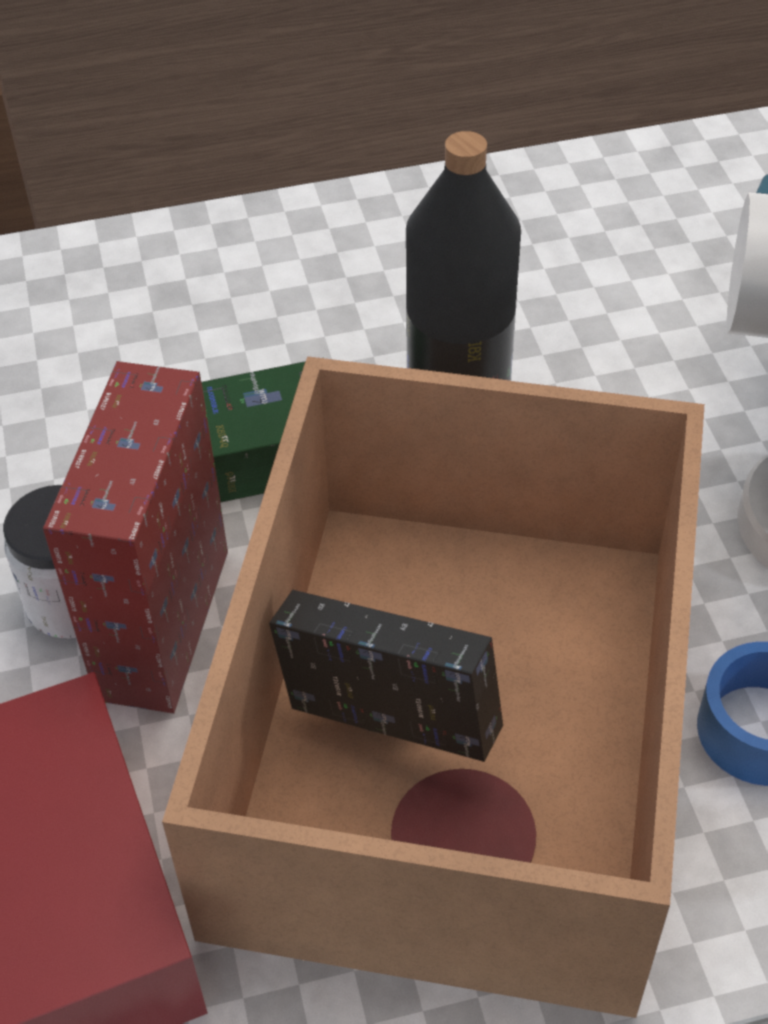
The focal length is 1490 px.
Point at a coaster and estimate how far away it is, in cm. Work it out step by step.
Position in the image: (466, 816)
Opposite edges: (401, 799), (534, 821)
Span in pixels = √((534 - 401)² + (821 - 799)²) = 135 px
Real span ≈ 9.6 cm
Distance = focal length × real span / span in pixels = 1490 × 9.6 / 135 = 106.0 cm
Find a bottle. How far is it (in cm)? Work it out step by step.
Position in the image: (462, 269)
Opposite edges: (406, 250), (519, 258)
Span in pixels = √((519 - 406)² + (258 - 250)²) = 113 px
Real span ≈ 8.5 cm
Distance = focal length × real span / span in pixels = 1490 × 8.5 / 113 = 112.1 cm
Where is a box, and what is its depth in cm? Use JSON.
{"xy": [140, 534], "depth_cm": 98.3}
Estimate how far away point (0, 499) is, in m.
1.274
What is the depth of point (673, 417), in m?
1.097
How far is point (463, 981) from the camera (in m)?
0.984
